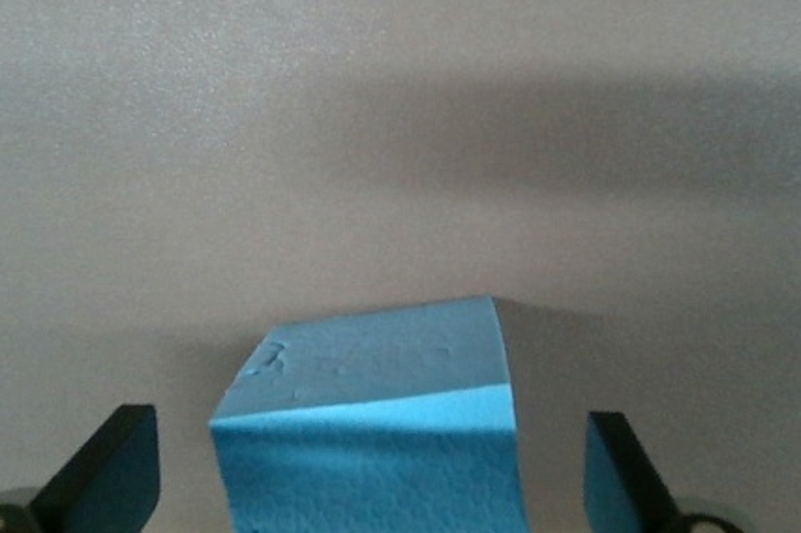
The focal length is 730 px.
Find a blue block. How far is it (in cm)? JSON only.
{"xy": [364, 428], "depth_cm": 13.4}
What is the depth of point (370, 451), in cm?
13.5
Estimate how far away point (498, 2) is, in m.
0.18
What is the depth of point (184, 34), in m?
0.19
